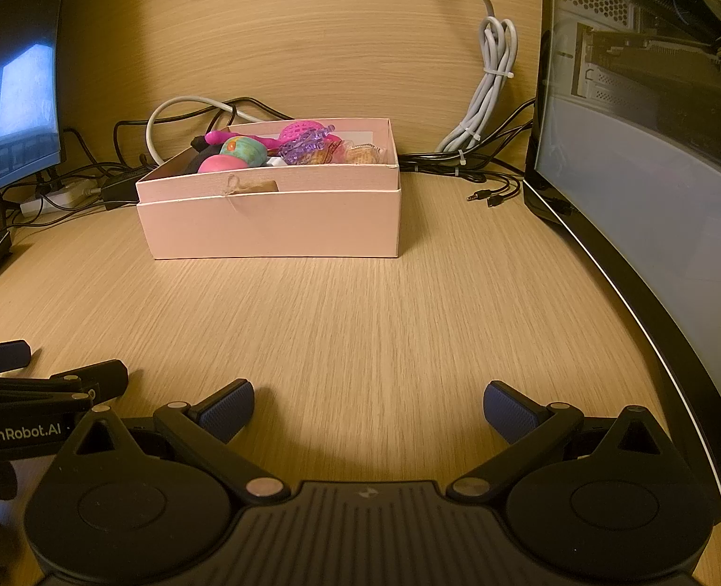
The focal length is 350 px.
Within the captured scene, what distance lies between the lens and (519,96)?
34.8 cm

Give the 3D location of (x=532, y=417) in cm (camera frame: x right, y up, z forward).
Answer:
(5.1, -3.7, 9.1)

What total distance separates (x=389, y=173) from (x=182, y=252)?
17.4 cm

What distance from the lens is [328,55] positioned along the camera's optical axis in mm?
352

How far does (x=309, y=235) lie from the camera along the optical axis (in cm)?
24.8

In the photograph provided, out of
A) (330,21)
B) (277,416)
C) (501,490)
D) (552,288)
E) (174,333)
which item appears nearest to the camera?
(501,490)

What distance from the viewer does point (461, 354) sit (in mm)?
181

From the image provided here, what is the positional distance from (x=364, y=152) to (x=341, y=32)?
20.2 cm

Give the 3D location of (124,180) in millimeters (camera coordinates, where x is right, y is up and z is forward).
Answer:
(-311, 150, 369)

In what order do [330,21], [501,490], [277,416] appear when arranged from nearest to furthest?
[501,490] → [277,416] → [330,21]

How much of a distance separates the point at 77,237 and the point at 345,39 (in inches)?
15.61

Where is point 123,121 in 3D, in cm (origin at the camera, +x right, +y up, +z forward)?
(-33.5, 24.4, 36.8)

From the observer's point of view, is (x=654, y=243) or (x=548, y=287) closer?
(x=654, y=243)

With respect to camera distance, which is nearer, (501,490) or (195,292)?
(501,490)

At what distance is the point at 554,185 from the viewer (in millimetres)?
285

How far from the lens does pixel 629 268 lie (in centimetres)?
17.4

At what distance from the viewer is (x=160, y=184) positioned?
0.226 metres

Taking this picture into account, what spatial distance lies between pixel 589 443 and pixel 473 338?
0.118 meters

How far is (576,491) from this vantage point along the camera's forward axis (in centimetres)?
4.8

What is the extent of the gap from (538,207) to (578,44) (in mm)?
190

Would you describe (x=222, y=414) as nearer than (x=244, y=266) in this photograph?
Yes

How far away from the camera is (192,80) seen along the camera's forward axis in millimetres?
370

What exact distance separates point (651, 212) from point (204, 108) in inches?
19.25
